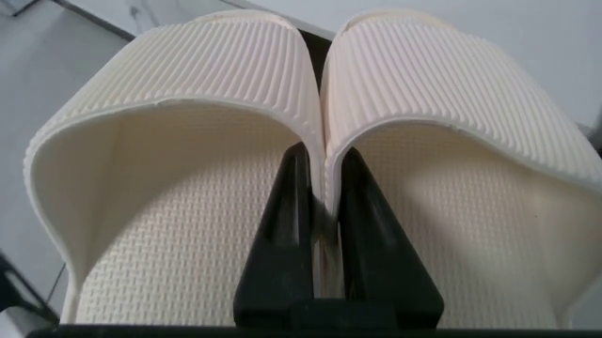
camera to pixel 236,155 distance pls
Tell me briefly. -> Estimated at 6.5 inches.
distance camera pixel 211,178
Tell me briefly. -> Roughly 6.5 inches from the viewpoint.
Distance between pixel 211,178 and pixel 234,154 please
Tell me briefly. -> It comes to 0.7 inches.
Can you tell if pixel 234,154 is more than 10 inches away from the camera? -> No.
